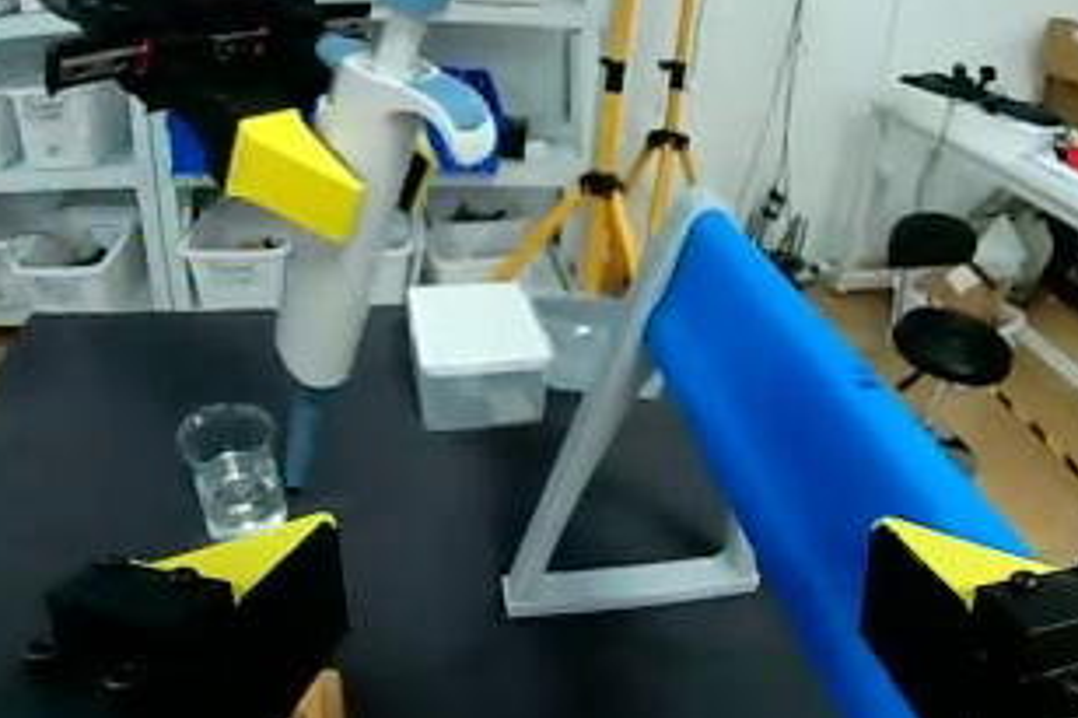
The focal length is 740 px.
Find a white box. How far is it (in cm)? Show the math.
Position in the image: (474, 334)
Opposite edges: (417, 362), (549, 347)
Apparent span = √((549 - 417)² + (362 - 347)²) = 133 px
True span ≈ 10.6 cm
Depth = focal length · true span / apparent span = 740 · 10.6 / 133 = 59.0 cm
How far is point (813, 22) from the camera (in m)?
2.500
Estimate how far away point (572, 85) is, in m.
2.235
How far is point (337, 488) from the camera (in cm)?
49.9
